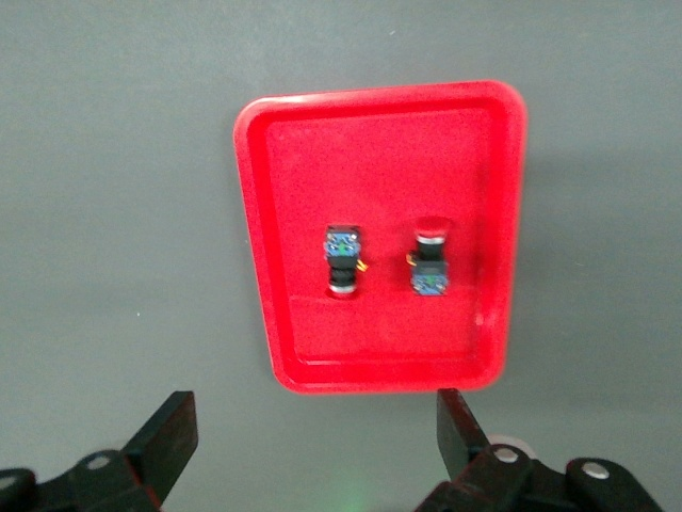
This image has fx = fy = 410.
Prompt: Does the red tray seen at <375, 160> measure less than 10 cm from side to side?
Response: no

